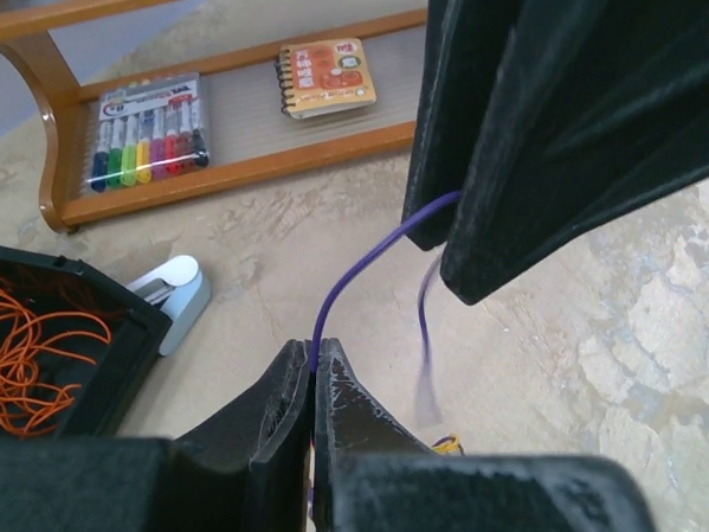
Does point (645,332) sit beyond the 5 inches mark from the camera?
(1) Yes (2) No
1
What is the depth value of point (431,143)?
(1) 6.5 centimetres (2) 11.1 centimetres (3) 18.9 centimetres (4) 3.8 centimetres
2
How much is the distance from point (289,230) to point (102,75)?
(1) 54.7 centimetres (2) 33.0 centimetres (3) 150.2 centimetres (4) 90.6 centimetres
2
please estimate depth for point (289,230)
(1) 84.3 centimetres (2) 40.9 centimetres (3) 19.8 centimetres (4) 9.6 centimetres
2
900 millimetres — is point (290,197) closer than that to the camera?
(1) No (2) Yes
2
